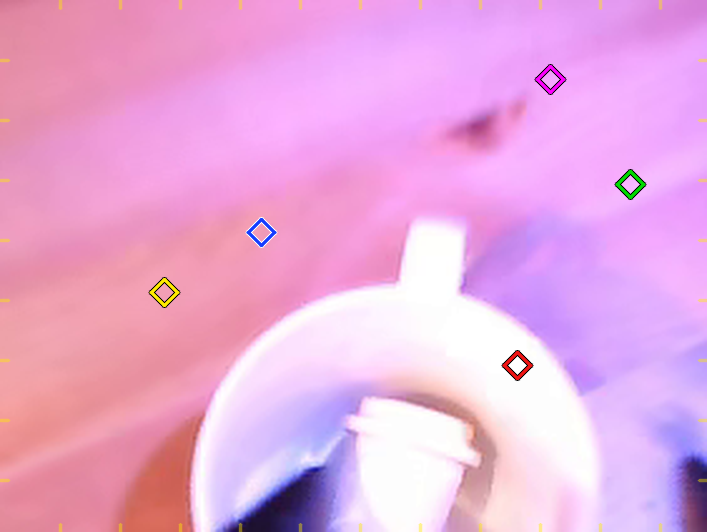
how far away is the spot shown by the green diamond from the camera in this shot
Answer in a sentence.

It's 0.341 m away.

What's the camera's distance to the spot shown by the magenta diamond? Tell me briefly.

0.353 m from the camera.

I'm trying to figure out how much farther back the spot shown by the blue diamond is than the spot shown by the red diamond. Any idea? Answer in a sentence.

That's about 0.092 m.

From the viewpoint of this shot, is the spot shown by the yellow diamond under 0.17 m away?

No.

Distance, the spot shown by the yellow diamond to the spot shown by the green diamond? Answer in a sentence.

I'd say 0.142 m.

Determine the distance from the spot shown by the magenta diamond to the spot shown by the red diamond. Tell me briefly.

Roughly 0.138 m in a straight line.

